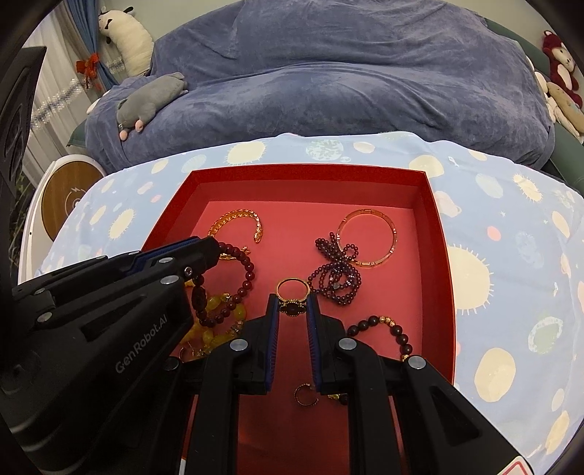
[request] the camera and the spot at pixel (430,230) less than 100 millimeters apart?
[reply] no
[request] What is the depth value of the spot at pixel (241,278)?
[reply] 193 millimeters or so.
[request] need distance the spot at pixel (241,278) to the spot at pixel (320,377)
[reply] My estimate is 140 millimeters.
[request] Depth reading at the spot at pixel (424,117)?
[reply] 542 millimeters, roughly.
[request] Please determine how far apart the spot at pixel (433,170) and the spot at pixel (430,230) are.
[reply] About 123 millimeters.
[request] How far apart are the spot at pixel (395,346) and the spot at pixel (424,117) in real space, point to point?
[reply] Looks like 714 millimeters.
